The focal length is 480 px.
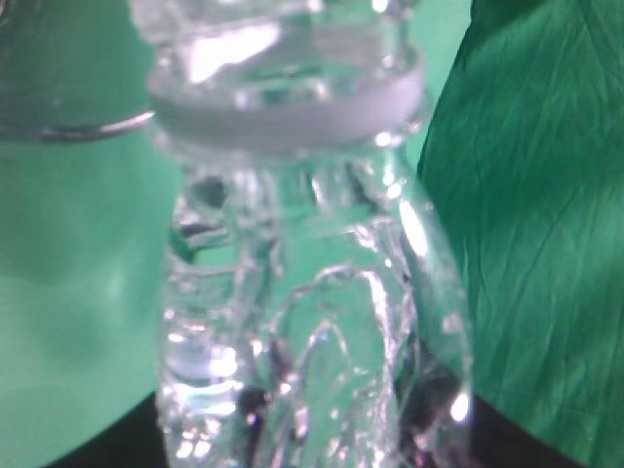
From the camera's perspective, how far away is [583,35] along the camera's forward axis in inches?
18.32

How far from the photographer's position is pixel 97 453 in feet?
0.219

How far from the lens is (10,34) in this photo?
13.6 cm

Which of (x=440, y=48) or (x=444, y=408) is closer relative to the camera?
(x=444, y=408)

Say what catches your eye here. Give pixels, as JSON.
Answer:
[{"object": "bottle", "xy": [303, 323]}]

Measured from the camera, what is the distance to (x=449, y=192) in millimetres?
463

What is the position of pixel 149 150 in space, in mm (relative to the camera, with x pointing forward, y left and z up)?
(183, 62, 25)

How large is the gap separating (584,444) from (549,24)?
38.4cm

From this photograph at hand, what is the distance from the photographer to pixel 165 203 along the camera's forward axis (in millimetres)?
192

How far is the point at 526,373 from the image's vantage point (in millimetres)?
382

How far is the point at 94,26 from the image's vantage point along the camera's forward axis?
157 mm

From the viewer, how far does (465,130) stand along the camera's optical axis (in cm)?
48.1

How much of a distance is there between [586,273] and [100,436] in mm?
407

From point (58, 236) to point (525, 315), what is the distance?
361 mm

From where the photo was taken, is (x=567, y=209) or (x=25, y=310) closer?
(x=25, y=310)

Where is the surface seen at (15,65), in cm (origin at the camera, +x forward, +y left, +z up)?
(13.8, 8.5, 4.3)

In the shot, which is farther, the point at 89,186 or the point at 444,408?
the point at 89,186

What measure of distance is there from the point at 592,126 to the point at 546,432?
10.38 inches
